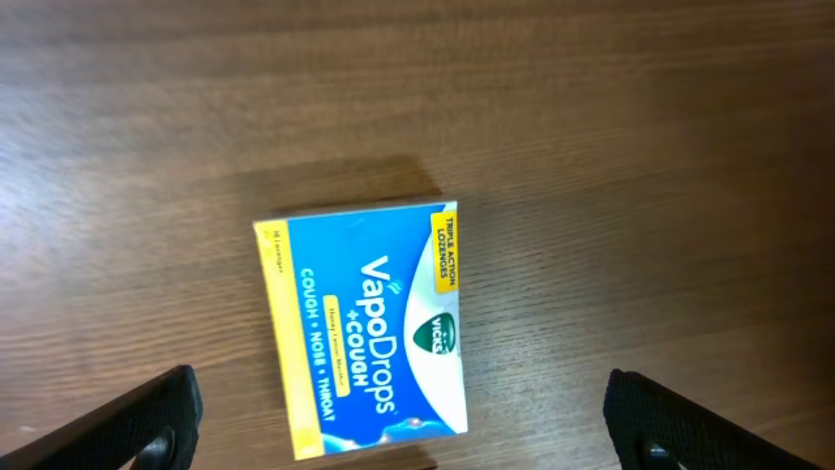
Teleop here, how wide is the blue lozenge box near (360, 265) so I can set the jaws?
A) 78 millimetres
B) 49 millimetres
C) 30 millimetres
A
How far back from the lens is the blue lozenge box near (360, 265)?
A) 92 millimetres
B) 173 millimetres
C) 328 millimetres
B
